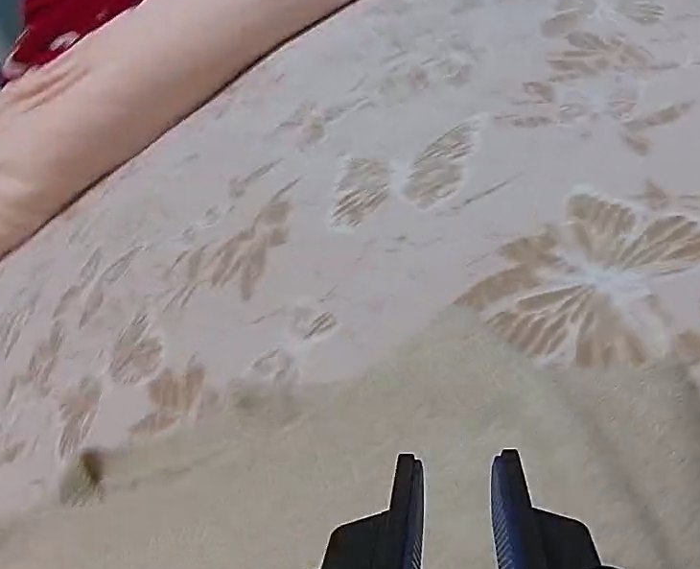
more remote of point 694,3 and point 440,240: Point 694,3.
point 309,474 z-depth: 28.0 cm.
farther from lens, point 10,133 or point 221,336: Point 10,133.
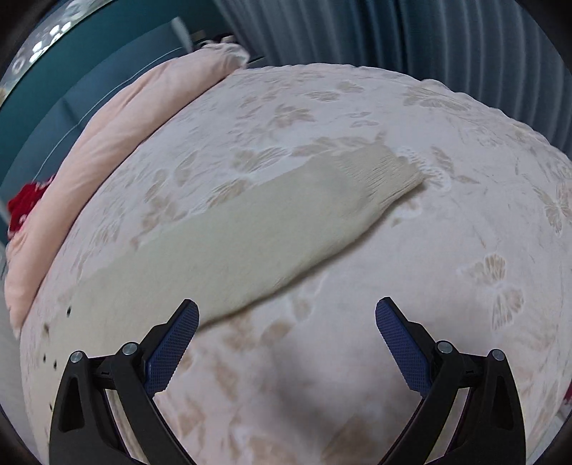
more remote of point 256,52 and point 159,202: Point 256,52.
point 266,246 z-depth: 21.8 cm.
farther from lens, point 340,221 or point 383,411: Point 340,221.
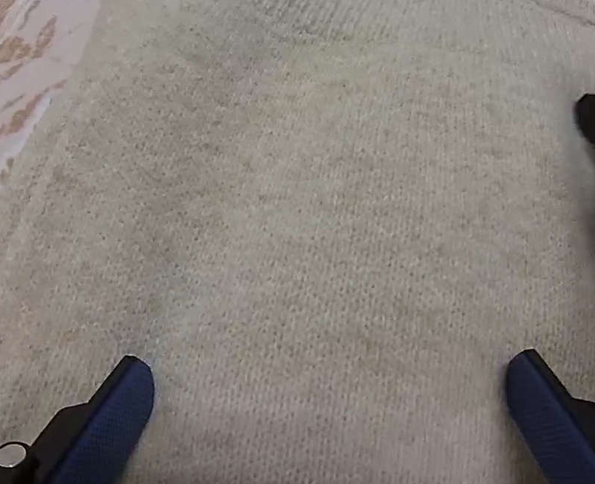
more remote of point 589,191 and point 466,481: Point 589,191.
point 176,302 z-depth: 11.6 cm.
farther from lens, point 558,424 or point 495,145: Point 495,145.
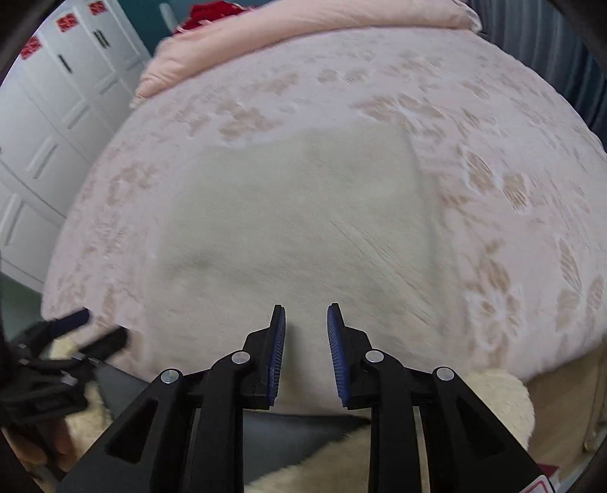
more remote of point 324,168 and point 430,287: Point 324,168.
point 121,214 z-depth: 35.7 cm.
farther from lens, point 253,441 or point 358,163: Point 358,163.
